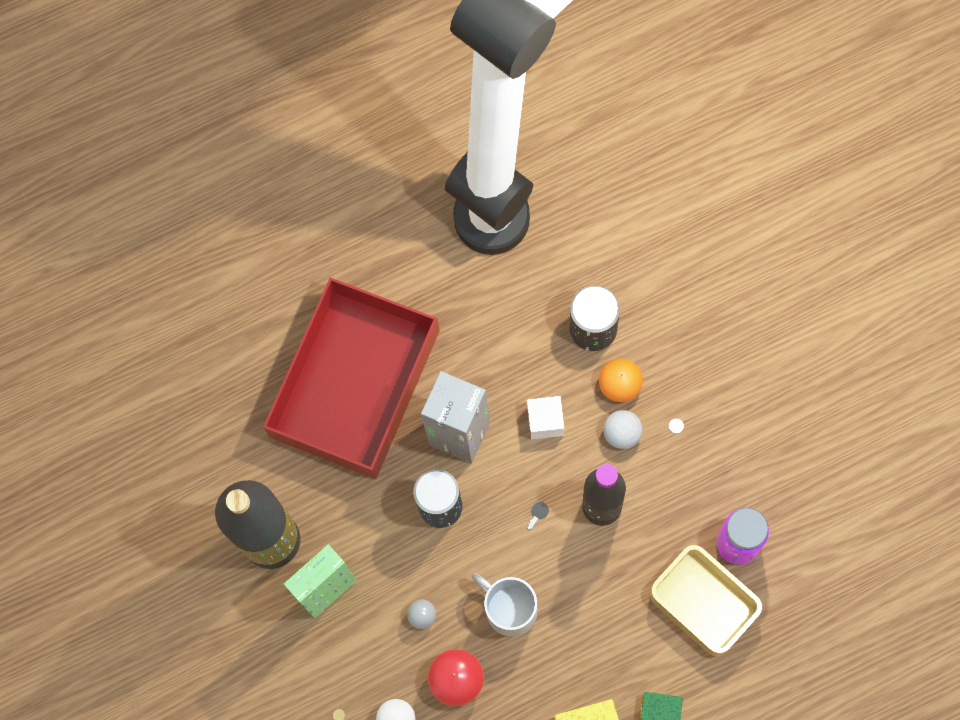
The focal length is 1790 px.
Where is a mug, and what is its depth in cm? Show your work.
Position in the image: (509, 605)
Edges: (485, 608), (532, 590)
Size in pixels = sqrt((532 - 485)^2 + (608 - 590)^2) = 50 px
True size: about 7.6 cm
Distance from the camera = focal length * true size / size in pixels = 1790 * 7.6 / 50 = 272.1 cm
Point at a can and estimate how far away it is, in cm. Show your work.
Position in the image: (438, 498)
Edges: (417, 503), (459, 493)
Size in pixels = sqrt((459 - 417)^2 + (503 - 493)^2) = 43 px
True size: about 6.2 cm
Distance from the camera = focal length * true size / size in pixels = 1790 * 6.2 / 43 = 258.1 cm
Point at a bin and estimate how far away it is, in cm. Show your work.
Position in the image: (352, 378)
Edges: (318, 456), (385, 298)
Size in pixels = sqrt((385 - 318)^2 + (456 - 298)^2) = 172 px
True size: about 26.8 cm
Distance from the camera = focal length * true size / size in pixels = 1790 * 26.8 / 172 = 278.9 cm
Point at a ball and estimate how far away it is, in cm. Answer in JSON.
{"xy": [421, 614], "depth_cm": 262.7}
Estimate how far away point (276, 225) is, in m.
2.843
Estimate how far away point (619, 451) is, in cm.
272.4
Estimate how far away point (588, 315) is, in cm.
266.9
